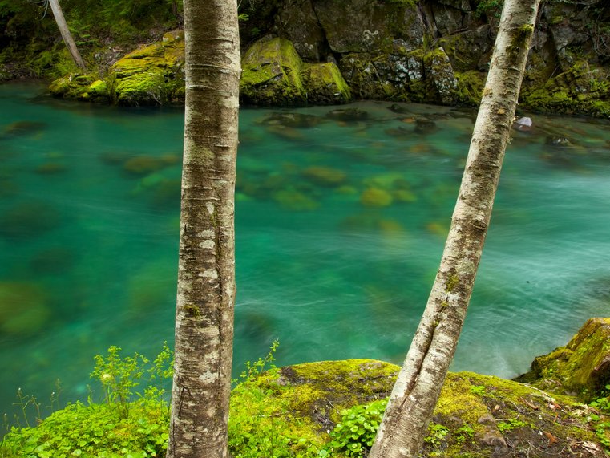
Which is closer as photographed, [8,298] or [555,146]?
[8,298]

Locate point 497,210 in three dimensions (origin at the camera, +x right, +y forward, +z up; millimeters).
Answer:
(4707, 11355, 451)

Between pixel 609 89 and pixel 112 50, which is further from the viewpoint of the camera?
pixel 112 50

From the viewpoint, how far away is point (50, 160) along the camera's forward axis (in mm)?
12967

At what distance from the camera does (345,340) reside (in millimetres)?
6663

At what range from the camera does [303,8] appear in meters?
20.3

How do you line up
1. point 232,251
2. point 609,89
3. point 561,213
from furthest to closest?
point 609,89
point 561,213
point 232,251

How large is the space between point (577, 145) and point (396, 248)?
10109 mm

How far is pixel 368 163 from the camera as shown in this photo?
14.0 m

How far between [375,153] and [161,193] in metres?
6.78

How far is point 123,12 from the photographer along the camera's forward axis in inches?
915

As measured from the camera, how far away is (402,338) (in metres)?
6.70

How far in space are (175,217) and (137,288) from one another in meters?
2.76

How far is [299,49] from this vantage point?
67.0 ft

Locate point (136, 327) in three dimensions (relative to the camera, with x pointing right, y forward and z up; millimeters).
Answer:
(-2437, 6752, -1428)

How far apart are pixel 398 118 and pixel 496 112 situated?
1631 centimetres

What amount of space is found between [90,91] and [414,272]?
15613 mm

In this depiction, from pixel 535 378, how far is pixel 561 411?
51.7 inches

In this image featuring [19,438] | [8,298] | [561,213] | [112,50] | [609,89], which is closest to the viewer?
[19,438]

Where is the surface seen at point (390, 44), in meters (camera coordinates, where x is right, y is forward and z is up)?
(3.78, 20.48, 8.12)

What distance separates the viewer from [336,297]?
7.74m

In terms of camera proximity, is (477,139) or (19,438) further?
(19,438)

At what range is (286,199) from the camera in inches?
457
